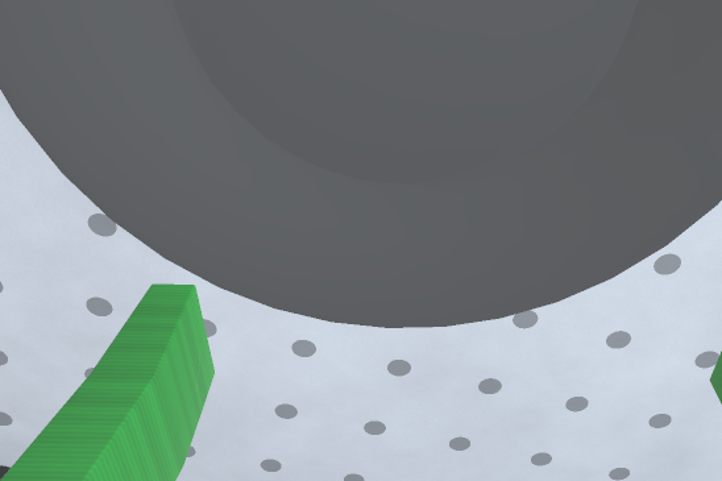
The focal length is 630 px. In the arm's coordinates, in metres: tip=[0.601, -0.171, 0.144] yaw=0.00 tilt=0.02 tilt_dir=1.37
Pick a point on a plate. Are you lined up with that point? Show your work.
Plate: at (405, 69)
Spot straight below the gripper: (437, 53)
Offset right in the picture ≈ -0.011 m
Offset up in the picture ≈ -0.005 m
Picture right, in the arm's axes = (cos(yaw), sin(yaw)) = (cos(0.00), sin(0.00)) = (1.000, 0.000)
Picture up, in the arm's axes = (-sin(yaw), cos(yaw)) = (0.000, 1.000)
Move = offset right × picture right + offset up × picture up = -0.011 × (1.000, 0.000) + (-0.005) × (0.000, 1.000) = (-0.011, -0.005) m
Target = tip + move = (0.601, -0.171) + (-0.011, -0.005) = (0.590, -0.176) m
Distance to move = √((-0.011)² + (-0.005)²) = 0.012 m
Lined up (within 0.02 m)? 0.012 < 0.02, so yes
